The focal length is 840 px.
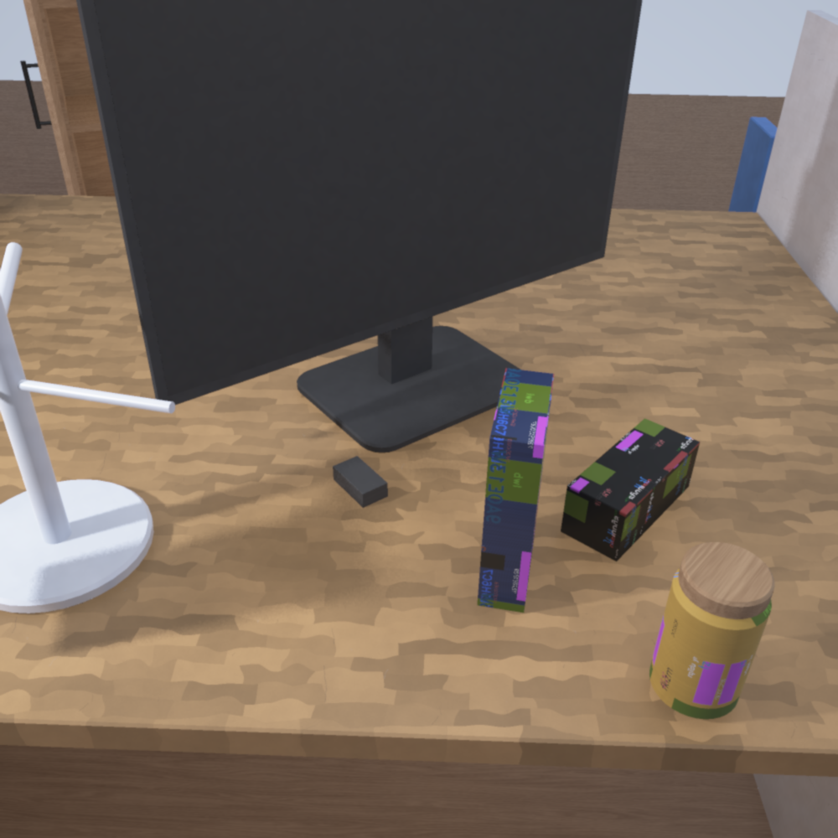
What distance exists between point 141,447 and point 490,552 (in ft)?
1.280

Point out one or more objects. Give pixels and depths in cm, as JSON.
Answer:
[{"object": "jar", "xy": [711, 629], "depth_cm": 52.8}]

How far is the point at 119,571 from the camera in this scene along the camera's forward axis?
0.673m

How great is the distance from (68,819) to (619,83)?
1252mm

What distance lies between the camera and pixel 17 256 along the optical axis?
65.9 cm

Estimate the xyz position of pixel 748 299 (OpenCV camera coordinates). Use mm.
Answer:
(435, -158, 1111)

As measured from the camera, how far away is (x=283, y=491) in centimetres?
77.7

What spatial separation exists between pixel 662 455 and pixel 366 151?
1.223ft

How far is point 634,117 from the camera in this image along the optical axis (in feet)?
14.441

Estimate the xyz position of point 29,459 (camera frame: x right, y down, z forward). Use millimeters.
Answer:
(-298, 31, 646)

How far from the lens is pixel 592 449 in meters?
0.836

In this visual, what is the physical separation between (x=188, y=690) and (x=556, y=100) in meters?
0.646

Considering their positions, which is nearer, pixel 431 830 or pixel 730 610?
pixel 730 610

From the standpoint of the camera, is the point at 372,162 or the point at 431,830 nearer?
the point at 372,162

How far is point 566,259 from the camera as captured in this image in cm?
97.5

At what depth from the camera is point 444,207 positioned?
2.708ft

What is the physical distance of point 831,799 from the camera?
42.00 inches

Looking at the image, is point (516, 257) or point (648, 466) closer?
point (648, 466)
